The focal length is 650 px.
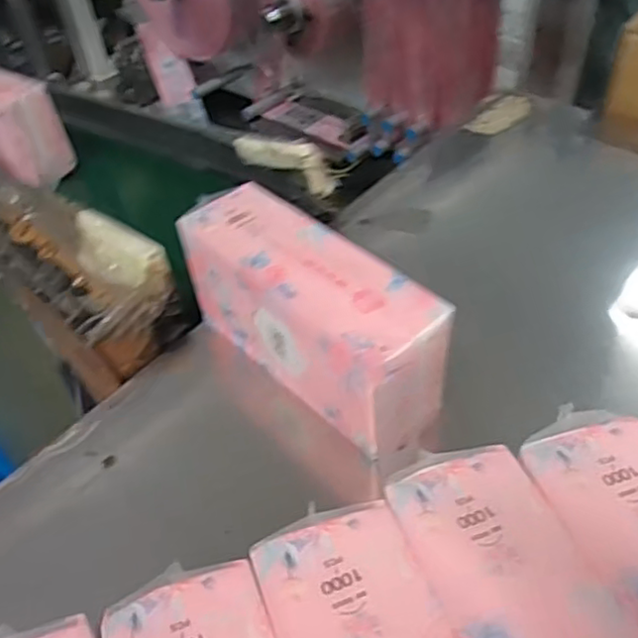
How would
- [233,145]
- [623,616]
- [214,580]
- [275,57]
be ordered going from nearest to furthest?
[623,616]
[214,580]
[233,145]
[275,57]

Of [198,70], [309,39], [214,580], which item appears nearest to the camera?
[214,580]

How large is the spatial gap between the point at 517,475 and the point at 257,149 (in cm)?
52.8

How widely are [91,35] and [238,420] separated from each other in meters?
2.397

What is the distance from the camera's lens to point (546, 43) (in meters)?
1.577

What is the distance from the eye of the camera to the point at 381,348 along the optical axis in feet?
1.578

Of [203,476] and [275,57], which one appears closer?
[203,476]

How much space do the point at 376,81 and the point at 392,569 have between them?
1.625 m

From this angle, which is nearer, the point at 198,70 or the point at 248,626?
the point at 248,626

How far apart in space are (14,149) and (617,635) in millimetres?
905

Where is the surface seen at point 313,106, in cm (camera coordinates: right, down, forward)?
(-1.9, -72.3, 221.2)

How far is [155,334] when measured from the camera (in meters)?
0.679

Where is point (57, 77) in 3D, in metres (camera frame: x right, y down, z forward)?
(-1.034, -0.956, 2.574)

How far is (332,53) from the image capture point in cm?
190.7

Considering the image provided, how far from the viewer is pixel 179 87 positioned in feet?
8.064

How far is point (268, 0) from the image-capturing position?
182.5cm

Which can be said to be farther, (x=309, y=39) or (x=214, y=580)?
(x=309, y=39)

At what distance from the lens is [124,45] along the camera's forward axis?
257.2 centimetres

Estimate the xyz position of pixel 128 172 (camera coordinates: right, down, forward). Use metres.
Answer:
(-0.290, -0.222, 0.987)

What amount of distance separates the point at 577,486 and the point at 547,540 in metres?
0.039

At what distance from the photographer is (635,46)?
85.0 cm

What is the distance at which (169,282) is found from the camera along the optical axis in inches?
26.21

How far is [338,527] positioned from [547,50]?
153.0 cm
